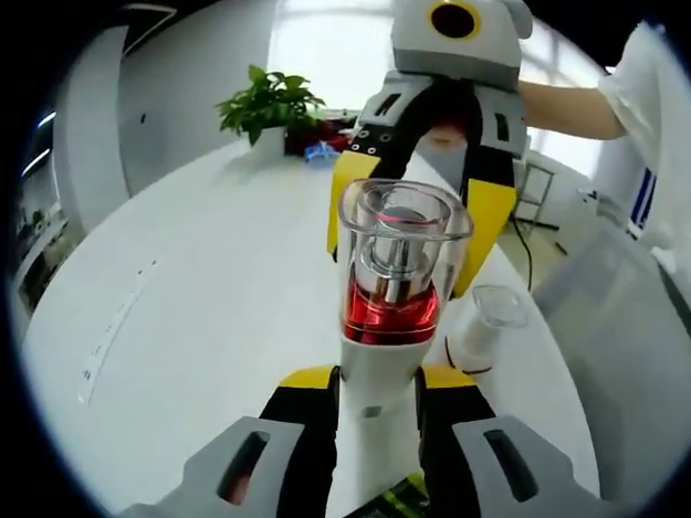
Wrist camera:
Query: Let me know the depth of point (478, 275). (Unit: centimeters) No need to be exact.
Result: Around 29 cm.
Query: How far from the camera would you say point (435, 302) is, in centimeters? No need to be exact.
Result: About 8 cm.
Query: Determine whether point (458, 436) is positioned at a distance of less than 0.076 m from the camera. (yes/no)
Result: yes
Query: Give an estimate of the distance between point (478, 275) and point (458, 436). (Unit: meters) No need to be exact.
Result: They're about 0.29 m apart.
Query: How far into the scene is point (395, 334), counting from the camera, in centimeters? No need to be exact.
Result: It's about 8 cm away.
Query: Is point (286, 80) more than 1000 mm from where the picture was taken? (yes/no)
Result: no
